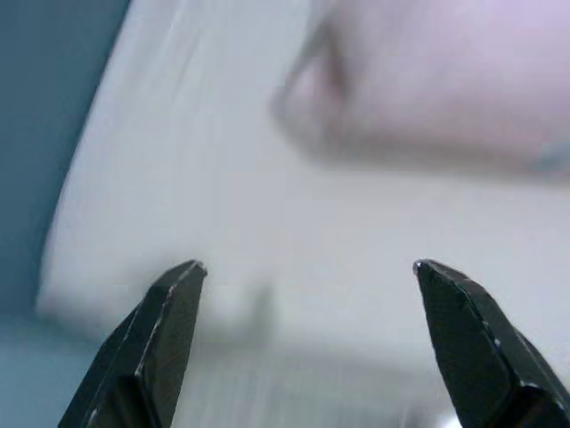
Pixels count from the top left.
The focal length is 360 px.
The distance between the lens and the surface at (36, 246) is 407mm.
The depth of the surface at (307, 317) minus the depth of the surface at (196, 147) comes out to -61mm.
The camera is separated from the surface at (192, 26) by 462mm.
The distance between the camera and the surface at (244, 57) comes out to 425mm.
